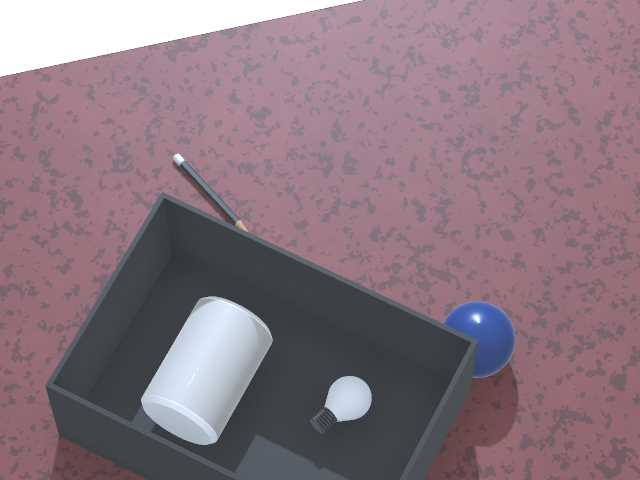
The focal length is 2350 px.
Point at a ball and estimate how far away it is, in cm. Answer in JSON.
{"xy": [487, 334], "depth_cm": 201.9}
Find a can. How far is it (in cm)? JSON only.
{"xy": [207, 370], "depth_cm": 199.2}
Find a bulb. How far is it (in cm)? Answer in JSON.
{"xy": [343, 403], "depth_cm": 202.2}
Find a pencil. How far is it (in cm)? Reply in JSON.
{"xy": [208, 191], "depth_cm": 213.9}
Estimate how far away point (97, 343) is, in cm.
201.5
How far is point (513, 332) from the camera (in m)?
2.040
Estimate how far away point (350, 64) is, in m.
2.204
